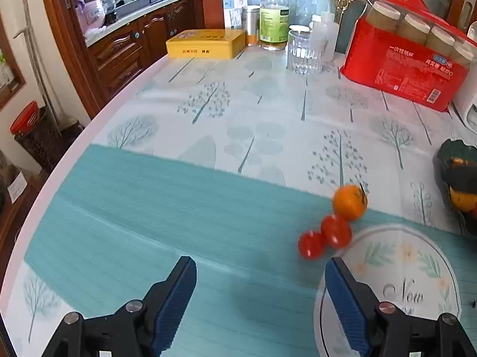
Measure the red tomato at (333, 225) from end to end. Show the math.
Physical size ≈ 3.6 cm
Edge pixels: (329, 214), (343, 247)
Size in pixels = sqrt((343 - 329)^2 + (247 - 214)^2) = 36 px
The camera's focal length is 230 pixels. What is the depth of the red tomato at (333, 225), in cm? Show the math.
Distance from the camera = focal length * physical size / size in pixels = 230 * 3.6 / 36 = 23.0 cm
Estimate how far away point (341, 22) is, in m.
0.46
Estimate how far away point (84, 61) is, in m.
0.73
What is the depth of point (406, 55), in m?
0.32
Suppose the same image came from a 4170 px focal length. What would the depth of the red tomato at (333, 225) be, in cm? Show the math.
Distance from the camera = focal length * physical size / size in pixels = 4170 * 3.6 / 36 = 417.0 cm
